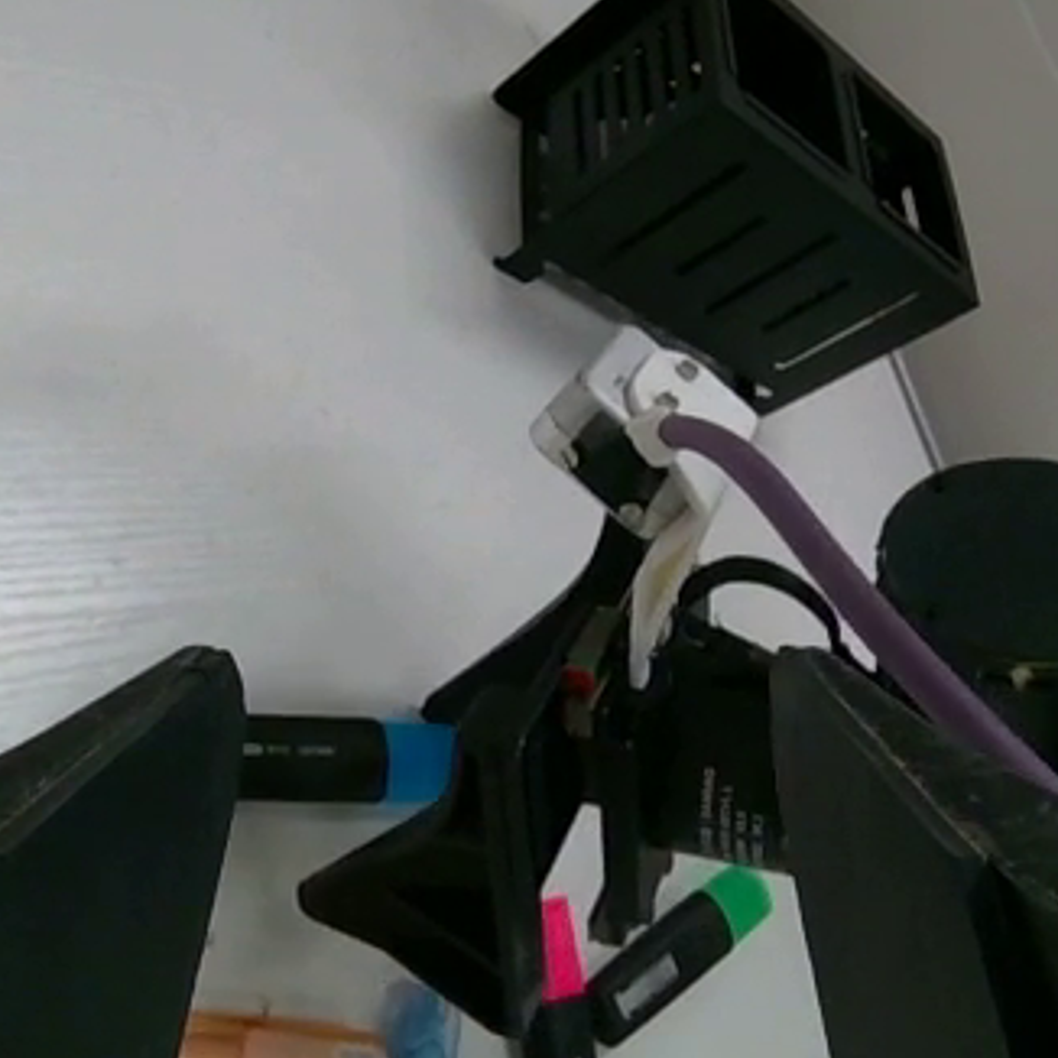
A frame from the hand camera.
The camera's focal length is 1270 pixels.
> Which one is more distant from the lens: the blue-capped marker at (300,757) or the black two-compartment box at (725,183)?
The black two-compartment box
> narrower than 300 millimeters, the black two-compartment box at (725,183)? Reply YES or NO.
YES
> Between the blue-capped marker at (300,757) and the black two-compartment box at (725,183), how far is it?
Approx. 28.7 centimeters
